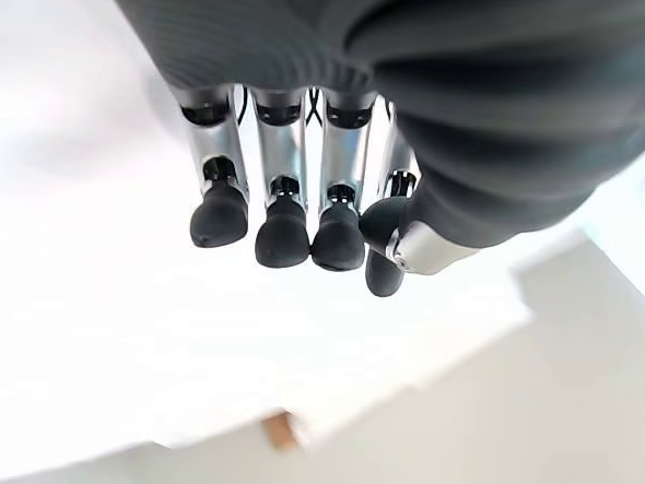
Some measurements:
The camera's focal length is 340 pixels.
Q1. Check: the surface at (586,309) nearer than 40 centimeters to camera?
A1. nope

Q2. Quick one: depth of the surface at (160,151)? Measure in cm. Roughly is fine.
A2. 15

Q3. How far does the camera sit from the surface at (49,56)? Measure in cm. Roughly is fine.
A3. 11

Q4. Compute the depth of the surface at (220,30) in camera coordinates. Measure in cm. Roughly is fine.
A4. 7

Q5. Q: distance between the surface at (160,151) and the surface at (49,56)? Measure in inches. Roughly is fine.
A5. 2

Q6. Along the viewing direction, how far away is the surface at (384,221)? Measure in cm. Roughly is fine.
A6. 11

